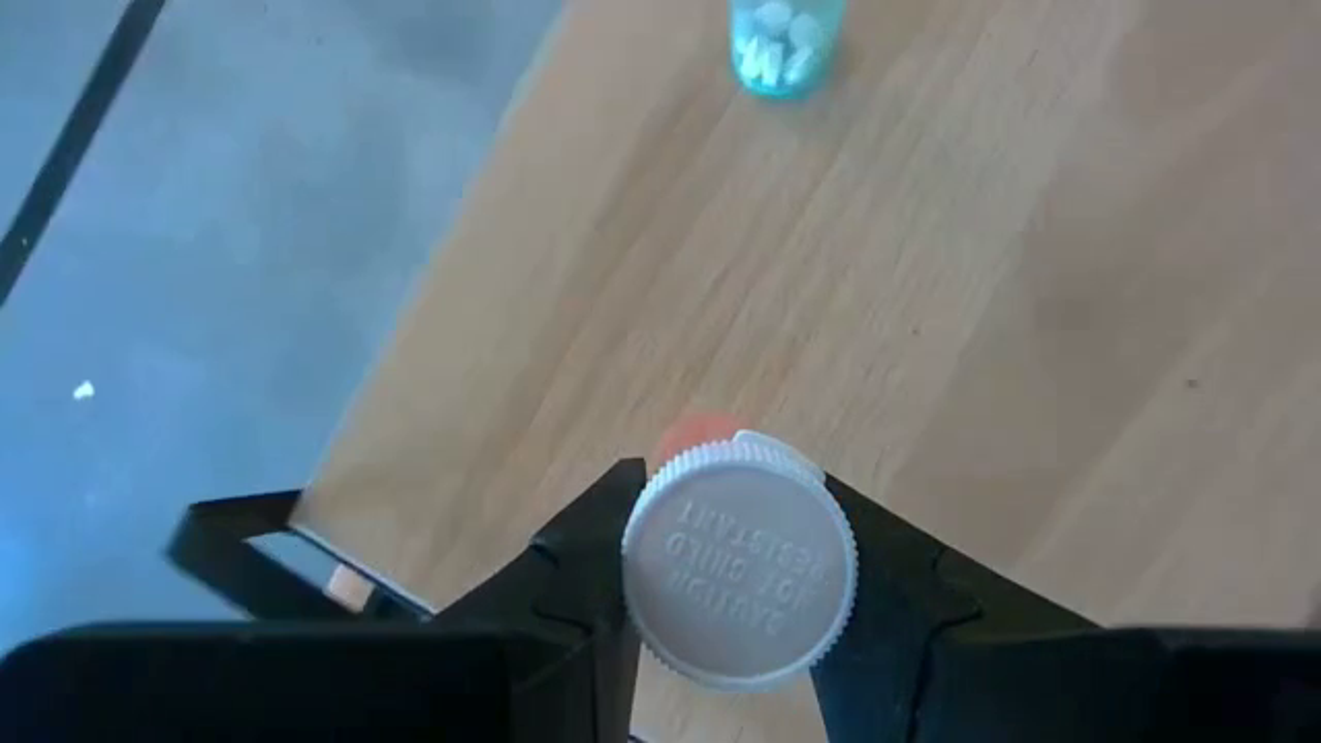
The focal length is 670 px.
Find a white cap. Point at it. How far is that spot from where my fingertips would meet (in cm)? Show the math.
Where the fingertips would meet: at (726, 493), depth ~ 11.0 cm
White cap: at (739, 554), depth ~ 7.0 cm
Ahead = object depth - fingertip depth = 7.0 - 11.0 = -4.0 cm
Right of the fingertips ~ -0.2 cm
Down from the fingertips ~ 0.0 cm
Total distance = sqrt(ahead**2 + right**2 + down**2) = sqrt((-4.0)**2 + (-0.2)**2 + 0.0**2) = 4.0 cm
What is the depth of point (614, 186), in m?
0.148
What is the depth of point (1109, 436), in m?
0.133
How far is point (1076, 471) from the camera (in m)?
0.134
